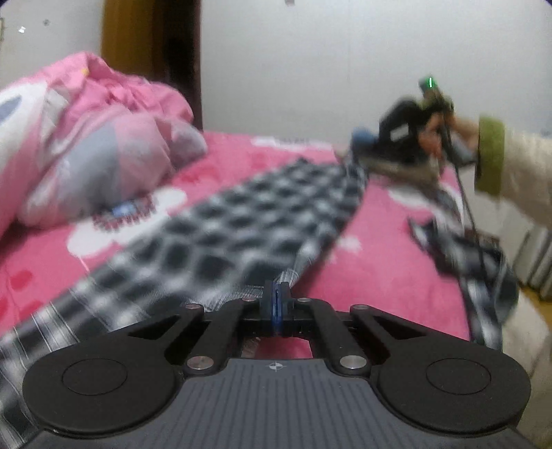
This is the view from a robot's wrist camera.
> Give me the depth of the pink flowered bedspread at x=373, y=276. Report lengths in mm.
243 mm.
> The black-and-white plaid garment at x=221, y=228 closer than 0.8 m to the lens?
Yes.
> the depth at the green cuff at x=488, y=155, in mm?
278 mm.
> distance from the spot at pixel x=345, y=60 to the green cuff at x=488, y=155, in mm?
1244 mm.
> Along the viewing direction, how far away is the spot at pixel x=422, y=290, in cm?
22.2 cm.
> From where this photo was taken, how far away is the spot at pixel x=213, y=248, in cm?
27.6 cm.
